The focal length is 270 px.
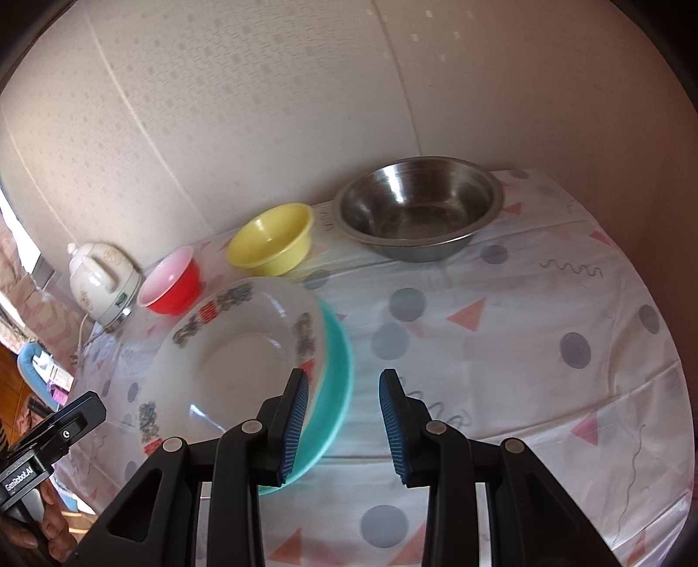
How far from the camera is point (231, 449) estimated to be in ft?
0.201

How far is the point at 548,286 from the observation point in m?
0.172

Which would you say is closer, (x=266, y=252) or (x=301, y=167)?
(x=266, y=252)

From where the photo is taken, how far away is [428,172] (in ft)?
0.867

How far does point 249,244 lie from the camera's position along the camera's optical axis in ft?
1.037

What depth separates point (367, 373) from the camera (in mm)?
187

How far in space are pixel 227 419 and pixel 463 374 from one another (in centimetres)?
18.8

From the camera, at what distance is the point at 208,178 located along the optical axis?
1.179ft

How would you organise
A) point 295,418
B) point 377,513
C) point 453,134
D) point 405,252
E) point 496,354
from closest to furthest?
point 295,418 → point 377,513 → point 496,354 → point 405,252 → point 453,134

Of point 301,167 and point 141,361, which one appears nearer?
point 141,361

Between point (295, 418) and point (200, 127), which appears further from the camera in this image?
point (200, 127)

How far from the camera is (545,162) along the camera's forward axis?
12.47 inches

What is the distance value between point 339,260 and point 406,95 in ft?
0.832

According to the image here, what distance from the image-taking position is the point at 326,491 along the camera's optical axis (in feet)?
0.458

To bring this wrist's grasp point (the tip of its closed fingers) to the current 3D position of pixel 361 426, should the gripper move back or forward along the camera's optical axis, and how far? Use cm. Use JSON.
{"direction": "forward", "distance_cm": 3.5}

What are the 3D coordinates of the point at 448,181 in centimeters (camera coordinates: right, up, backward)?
(11.4, 12.8, -25.4)

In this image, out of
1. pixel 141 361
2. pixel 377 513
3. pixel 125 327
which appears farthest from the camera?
pixel 125 327

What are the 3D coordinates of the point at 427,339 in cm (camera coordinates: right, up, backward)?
(6.2, -3.0, -18.7)

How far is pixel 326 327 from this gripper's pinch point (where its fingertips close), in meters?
0.046

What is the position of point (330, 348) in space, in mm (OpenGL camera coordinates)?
(-8, -30, -159)

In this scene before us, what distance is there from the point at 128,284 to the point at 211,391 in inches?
14.29

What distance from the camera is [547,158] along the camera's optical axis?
0.309m

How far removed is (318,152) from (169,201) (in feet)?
0.925

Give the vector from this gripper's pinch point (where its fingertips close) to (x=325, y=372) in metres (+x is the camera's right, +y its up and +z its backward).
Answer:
(-0.011, -0.005, -0.018)

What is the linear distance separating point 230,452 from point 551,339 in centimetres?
20.5

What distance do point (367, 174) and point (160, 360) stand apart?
0.983 feet

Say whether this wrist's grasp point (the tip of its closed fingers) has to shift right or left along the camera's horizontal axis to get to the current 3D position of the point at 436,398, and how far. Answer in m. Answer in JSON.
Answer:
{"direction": "right", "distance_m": 0.060}
